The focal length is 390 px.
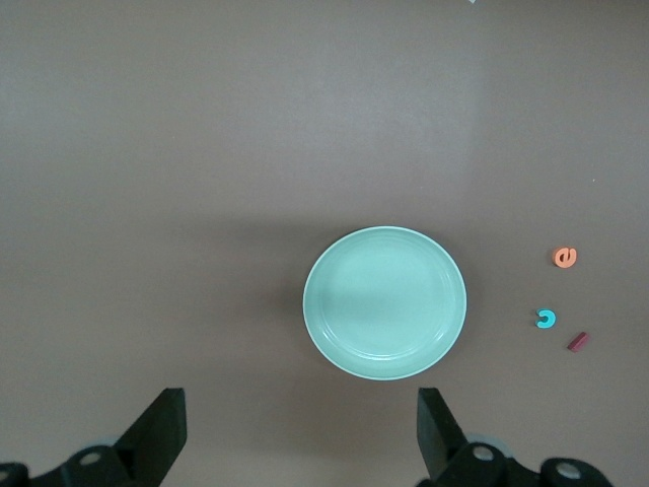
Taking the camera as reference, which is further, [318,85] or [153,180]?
[153,180]

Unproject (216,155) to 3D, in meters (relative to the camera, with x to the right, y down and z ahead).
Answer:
(-0.134, -0.111, 0.473)

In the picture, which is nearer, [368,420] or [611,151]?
[611,151]

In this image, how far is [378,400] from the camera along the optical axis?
0.531 meters

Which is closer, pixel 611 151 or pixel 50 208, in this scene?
pixel 611 151

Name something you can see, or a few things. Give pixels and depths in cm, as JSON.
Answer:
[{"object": "green plate", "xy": [384, 301], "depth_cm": 49.7}]

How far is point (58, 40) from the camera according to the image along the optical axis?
0.454 m

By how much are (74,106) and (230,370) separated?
1.262 feet

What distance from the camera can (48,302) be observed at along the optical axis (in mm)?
524

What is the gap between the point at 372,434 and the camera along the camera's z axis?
0.543 m

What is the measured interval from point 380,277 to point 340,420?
0.213 m

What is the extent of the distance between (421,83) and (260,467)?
555mm

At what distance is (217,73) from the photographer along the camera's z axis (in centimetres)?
45.3

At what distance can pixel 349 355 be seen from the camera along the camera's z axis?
19.90 inches

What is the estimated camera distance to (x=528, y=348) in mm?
505

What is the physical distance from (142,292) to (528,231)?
496 mm

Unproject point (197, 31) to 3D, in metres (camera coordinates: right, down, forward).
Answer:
(-0.149, -0.247, 0.445)

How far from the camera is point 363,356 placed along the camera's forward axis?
20.01 inches
